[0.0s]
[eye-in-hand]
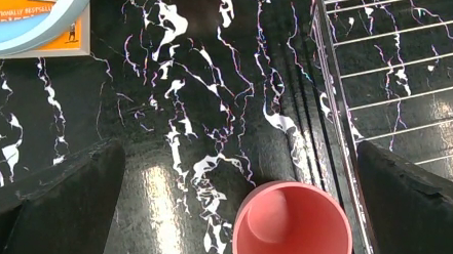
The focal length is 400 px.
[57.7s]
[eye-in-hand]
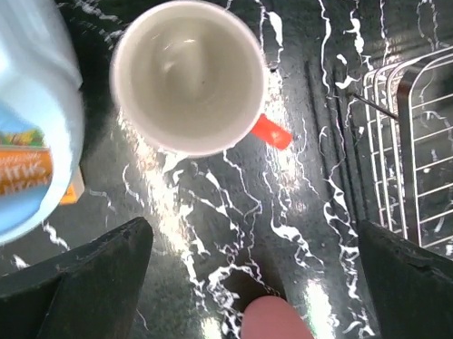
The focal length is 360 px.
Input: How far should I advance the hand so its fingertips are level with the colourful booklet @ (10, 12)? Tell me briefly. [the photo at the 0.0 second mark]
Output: About 7.7 inches.
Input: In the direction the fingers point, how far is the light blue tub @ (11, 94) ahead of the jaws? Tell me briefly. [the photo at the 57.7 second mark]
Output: 2.4 inches more.
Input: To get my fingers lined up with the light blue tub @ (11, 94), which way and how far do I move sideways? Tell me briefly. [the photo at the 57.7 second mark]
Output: I'd say 4.8 inches left.
